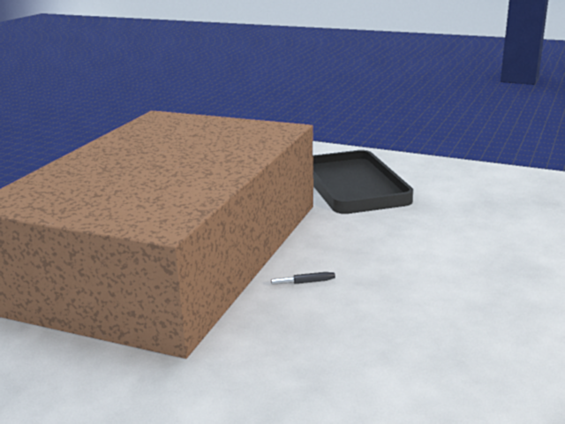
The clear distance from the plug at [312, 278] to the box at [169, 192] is 0.016 m.
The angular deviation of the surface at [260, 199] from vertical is 0°.
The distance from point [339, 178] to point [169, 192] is 0.267 m.
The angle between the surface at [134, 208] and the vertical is 90°.
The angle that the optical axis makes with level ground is 24°.
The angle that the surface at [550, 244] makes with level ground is 0°.
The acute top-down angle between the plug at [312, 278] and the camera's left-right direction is 9°.
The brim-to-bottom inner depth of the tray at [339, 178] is 0.009 m.
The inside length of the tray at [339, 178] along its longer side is 0.125 m.
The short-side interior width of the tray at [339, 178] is 0.074 m.
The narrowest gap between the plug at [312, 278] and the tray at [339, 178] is 0.120 m.
